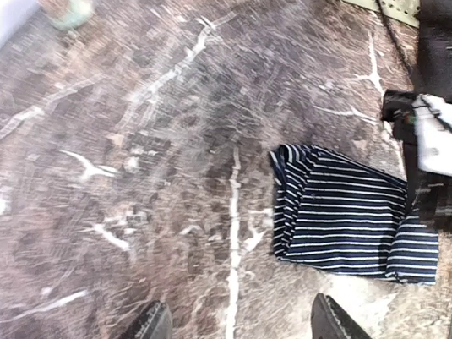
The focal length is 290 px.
aim check on the navy striped underwear at <342, 221>, tolerance 4 cm no
find the forward offset of the navy striped underwear at <342, 221> from the fingertips along the gripper's axis
Use cm. 12.5 cm
